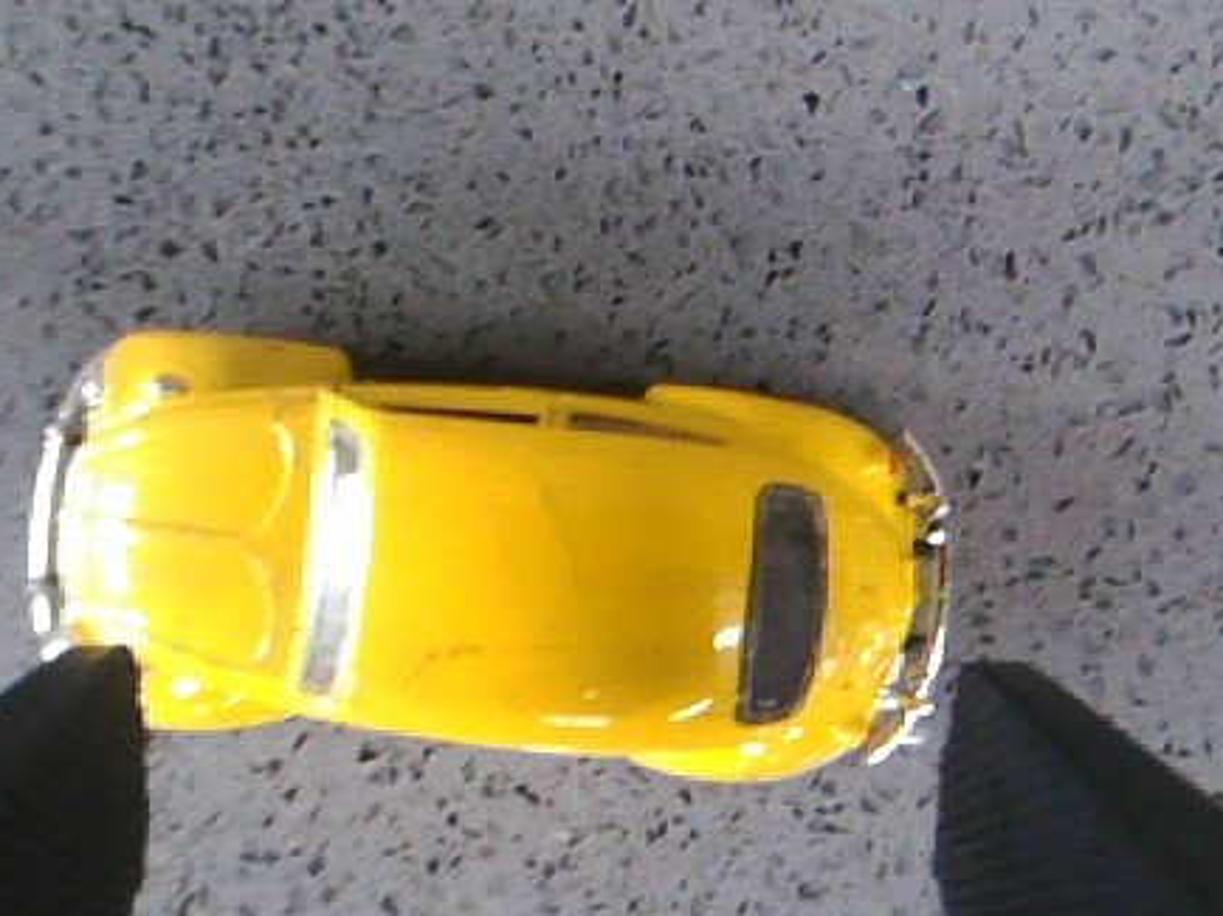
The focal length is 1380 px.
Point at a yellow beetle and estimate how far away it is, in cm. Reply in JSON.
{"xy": [683, 579], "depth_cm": 15.9}
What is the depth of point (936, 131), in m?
0.191
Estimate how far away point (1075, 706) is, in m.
0.105
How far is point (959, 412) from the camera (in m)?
0.190
